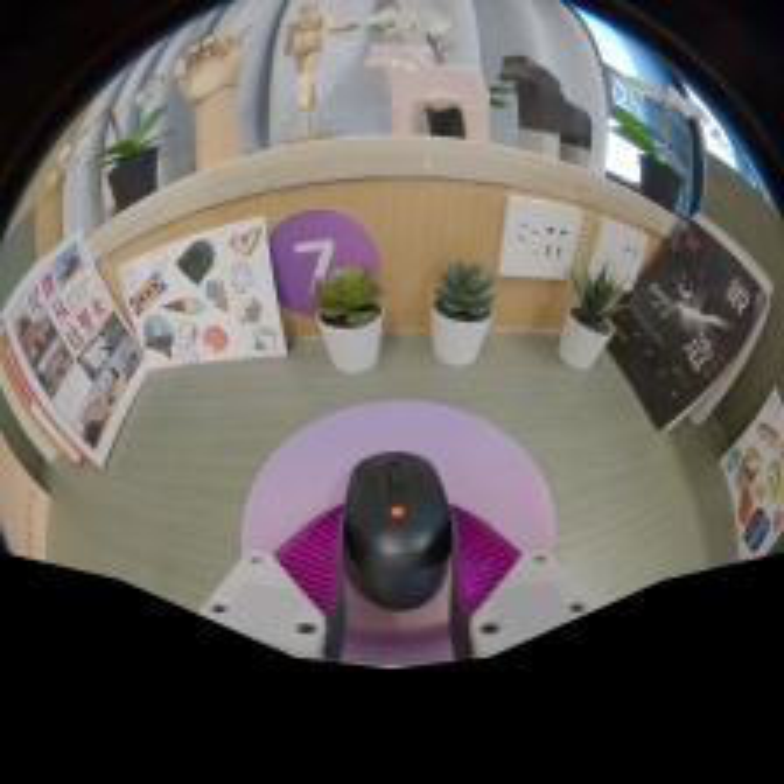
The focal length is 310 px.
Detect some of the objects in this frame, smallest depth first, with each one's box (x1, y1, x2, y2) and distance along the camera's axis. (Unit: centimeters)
purple round mouse pad: [242, 399, 556, 634], 22.4 cm
white wall socket: [588, 217, 648, 290], 25.2 cm
white wall socket: [497, 196, 581, 280], 25.4 cm
small potted succulent: [315, 266, 385, 374], 25.8 cm
small potted succulent: [560, 266, 630, 371], 26.6 cm
small potted succulent: [430, 262, 494, 368], 26.7 cm
white sticker sheet: [119, 217, 287, 368], 26.9 cm

